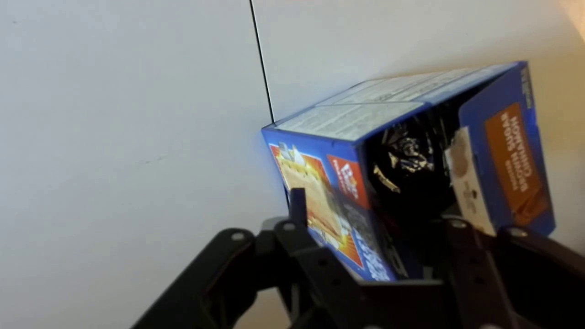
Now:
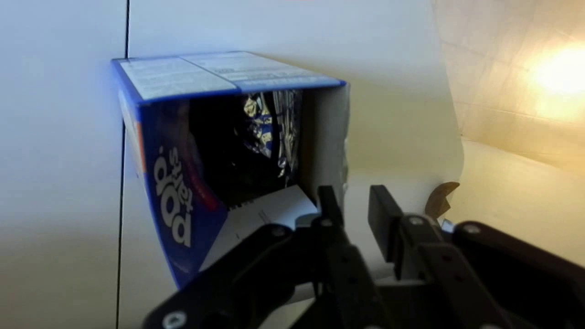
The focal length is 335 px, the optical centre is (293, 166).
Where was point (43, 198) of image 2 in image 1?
hidden
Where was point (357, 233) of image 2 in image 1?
hidden
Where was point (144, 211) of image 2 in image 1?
hidden
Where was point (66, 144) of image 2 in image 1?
[243, 214]
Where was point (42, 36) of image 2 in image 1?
[209, 127]
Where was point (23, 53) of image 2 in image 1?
[199, 146]
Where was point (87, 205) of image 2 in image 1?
hidden
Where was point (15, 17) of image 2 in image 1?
[188, 119]
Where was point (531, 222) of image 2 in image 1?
out of view
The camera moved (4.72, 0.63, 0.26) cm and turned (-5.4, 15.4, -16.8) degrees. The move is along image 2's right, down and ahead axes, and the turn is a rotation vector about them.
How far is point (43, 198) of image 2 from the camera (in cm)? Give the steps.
Same point in image 1: hidden, so can't triangulate
Depth by eye ≈ 23.1 cm
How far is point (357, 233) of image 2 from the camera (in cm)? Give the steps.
Same point in image 1: hidden, so can't triangulate
Depth by eye ≈ 42.4 cm
